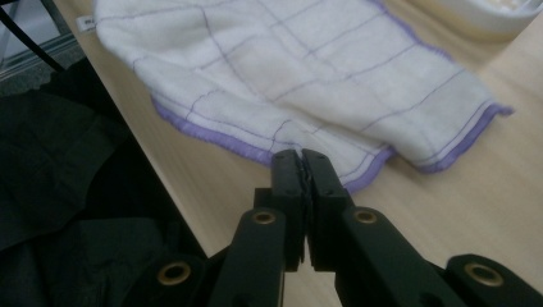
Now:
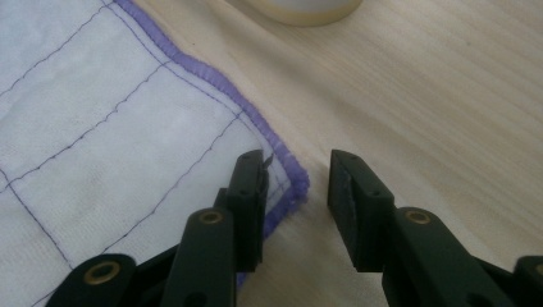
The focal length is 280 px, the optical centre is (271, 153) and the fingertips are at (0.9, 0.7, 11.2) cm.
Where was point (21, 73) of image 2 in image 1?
[337, 34]
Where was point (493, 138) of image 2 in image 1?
out of view
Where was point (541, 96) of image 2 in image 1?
out of view
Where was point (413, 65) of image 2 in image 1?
out of view
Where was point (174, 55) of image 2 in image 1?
[420, 41]
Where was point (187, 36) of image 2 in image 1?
[423, 35]
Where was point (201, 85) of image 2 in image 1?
[438, 55]
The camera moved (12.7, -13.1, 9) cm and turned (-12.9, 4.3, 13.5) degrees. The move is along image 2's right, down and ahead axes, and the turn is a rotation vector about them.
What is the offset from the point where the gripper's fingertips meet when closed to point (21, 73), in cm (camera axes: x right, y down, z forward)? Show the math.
In image 1: (337, 34)
Lens distortion: small
Without the rotation = (337, 34) rotated by (12.9, -4.3, -13.5) degrees = (282, -59)
Shift in x = 282 − 21 = 261 px
Pixels from centre = 282 − 271 = 11 px
Depth = (focal length × move right − pixels from centre × move ahead) / shift = (280 × 12.7 − 11 × 9) / 261 = (3556 − 99) / 261 = 3457 / 261 = 13.2 cm
Right of the camera = (x − centre x) × depth / focal length = (21 − 271) × 13.2 / 280 = -11.8 cm
Down from the camera = (y − centre y) × depth / focal length = (73 − 153) × 13.2 / 280 = -3.8 cm
From the fingertips = (right, down, depth) − fingertips = (-11.8, -3.8, 13.2) − (0.9, 0.7, 11.2) = (-12.7, -4.5, 2.0) cm
Would the fingertips close on that exact spot? no
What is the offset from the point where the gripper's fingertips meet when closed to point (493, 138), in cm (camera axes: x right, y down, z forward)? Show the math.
In image 1: out of view, so can't triangulate
Depth by eye ≈ 12.0 cm
Right of the camera ≈ 9.7 cm
Down from the camera ≈ -0.6 cm
From the fingertips = (right, down, depth) − fingertips = (9.7, -0.6, 12.0) − (0.9, 0.7, 11.2) = (8.8, -1.3, 0.8) cm
Would the fingertips close on that exact spot? no
